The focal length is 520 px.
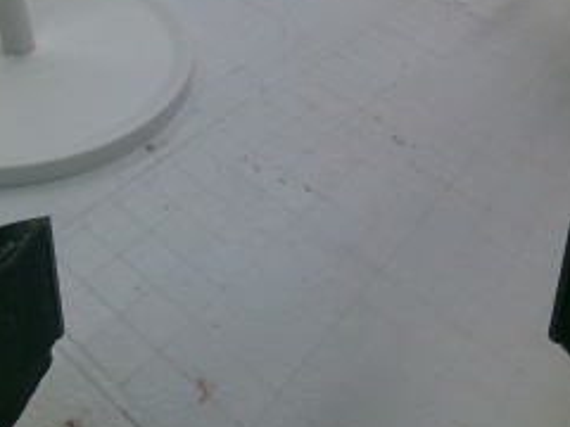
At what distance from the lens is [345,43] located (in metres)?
0.38

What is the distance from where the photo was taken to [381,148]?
1.012 feet

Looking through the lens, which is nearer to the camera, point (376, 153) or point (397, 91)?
point (376, 153)

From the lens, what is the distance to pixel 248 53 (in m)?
0.35

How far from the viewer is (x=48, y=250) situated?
0.09 m

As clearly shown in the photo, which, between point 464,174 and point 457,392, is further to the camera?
point 464,174

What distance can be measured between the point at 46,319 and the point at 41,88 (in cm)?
23.7

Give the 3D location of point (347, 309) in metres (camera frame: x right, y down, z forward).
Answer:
(0.028, 0.043, 0.234)

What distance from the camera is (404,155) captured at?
30.8 cm

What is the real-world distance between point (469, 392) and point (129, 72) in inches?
9.70

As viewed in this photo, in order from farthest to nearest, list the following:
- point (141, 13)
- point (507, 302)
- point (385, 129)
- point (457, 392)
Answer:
point (141, 13), point (385, 129), point (507, 302), point (457, 392)

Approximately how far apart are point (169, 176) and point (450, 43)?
25.3 cm

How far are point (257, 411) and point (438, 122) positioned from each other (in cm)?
21.9

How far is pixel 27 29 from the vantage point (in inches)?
11.45

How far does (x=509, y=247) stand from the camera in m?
0.27

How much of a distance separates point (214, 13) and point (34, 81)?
0.15 metres

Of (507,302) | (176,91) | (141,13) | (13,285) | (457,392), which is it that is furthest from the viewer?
(141,13)

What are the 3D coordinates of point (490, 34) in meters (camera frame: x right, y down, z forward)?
(0.162, -0.142, 0.417)

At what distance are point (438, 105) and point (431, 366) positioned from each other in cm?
18.6

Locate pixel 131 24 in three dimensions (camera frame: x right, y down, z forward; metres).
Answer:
(-0.101, -0.125, 0.333)

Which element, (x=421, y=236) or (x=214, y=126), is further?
(x=214, y=126)

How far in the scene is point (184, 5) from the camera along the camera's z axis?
1.234ft

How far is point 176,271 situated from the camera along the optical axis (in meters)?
0.23
